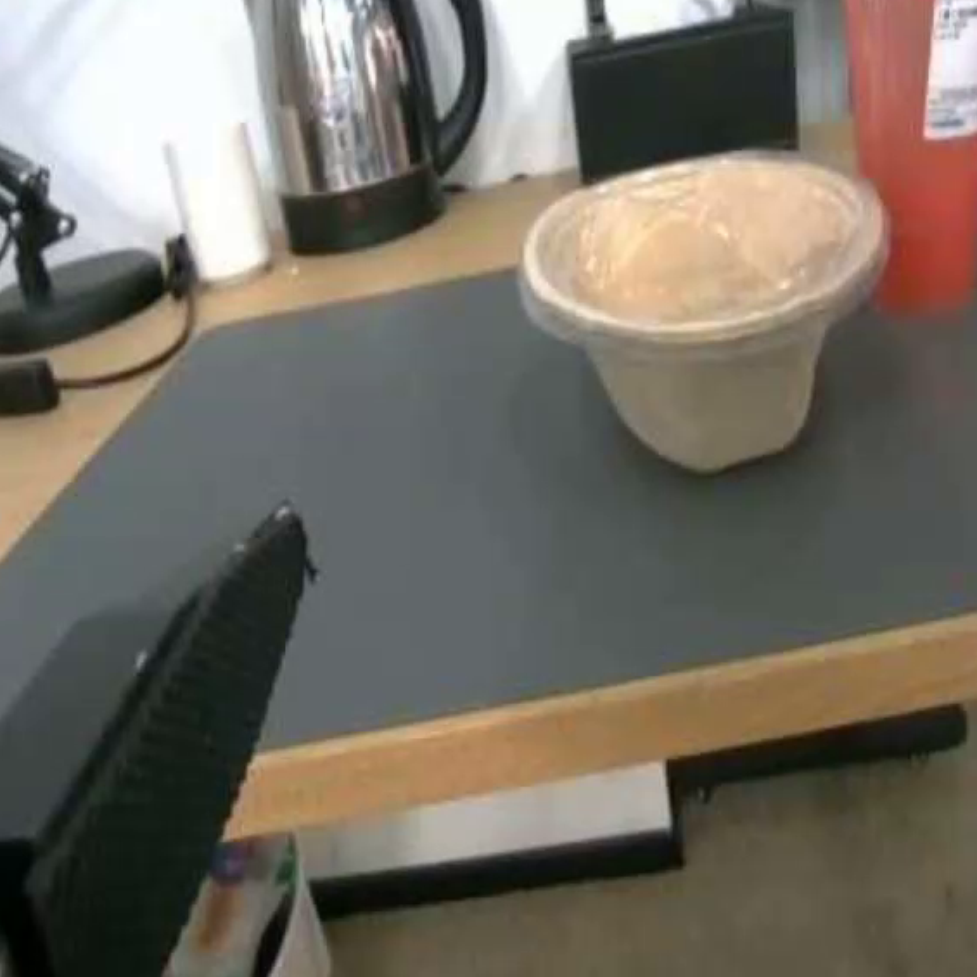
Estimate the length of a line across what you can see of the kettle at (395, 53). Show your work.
Actual size ≈ 20.1 cm
Edge pixels: (257, 71), (484, 43)
Size in pixels = √((484 - 257)² + (71 - 43)²) = 229 px
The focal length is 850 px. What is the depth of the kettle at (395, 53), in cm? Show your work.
Distance from the camera = focal length × actual size / size in pixels = 850 × 20.1 / 229 = 74.6 cm
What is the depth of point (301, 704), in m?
0.283
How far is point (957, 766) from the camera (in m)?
1.298
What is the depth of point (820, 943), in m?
1.113
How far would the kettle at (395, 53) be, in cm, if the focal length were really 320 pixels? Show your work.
Distance from the camera = focal length × actual size / size in pixels = 320 × 20.1 / 229 = 28.1 cm
